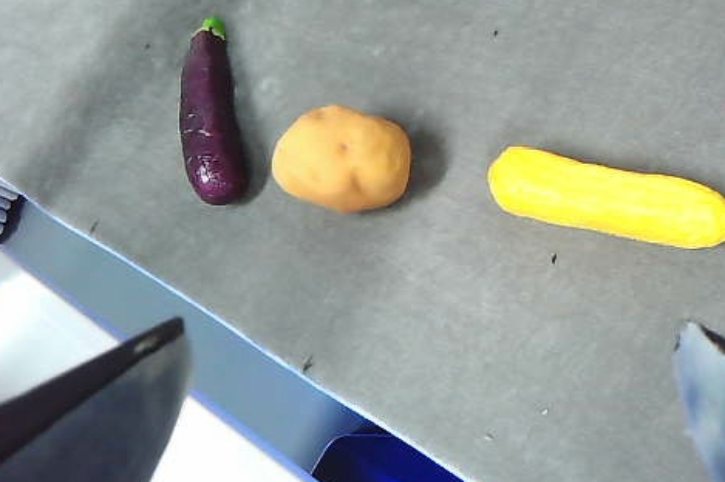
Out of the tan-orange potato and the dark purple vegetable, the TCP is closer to the tan-orange potato.
